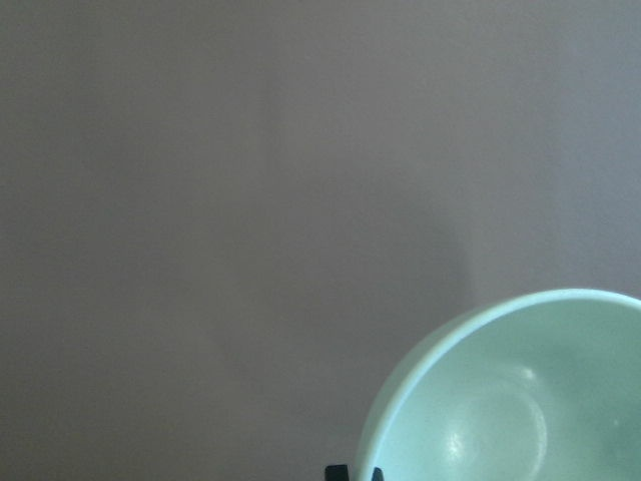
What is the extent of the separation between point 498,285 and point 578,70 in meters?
0.122

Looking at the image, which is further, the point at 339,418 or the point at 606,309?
the point at 339,418

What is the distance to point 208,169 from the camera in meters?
0.234

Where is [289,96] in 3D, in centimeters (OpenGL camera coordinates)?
(-1.6, 7.4, -23.6)

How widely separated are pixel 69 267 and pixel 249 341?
96 millimetres

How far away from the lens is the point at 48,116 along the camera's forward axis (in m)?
0.228

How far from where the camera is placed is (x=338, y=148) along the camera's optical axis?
0.782 feet

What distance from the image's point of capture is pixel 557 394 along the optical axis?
18.8 centimetres

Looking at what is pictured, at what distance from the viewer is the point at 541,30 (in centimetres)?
24.5

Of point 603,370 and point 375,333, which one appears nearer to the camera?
point 603,370

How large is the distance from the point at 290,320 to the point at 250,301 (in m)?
0.023

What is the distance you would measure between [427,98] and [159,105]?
0.445 ft

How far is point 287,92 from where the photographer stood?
0.236 meters

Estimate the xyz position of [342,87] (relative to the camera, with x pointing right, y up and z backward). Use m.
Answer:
(0.011, 0.079, -0.238)

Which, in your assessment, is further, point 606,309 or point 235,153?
point 235,153

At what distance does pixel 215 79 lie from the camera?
234 millimetres

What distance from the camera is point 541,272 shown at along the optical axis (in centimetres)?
24.7

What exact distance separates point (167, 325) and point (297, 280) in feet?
0.226

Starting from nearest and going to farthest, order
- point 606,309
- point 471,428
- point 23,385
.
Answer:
point 606,309 → point 471,428 → point 23,385

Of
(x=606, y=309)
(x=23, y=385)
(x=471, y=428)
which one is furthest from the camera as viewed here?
(x=23, y=385)

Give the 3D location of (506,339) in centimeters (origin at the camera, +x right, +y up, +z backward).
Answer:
(7.2, -3.8, -18.2)

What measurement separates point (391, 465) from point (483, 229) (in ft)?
0.416

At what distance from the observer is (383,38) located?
0.239 metres
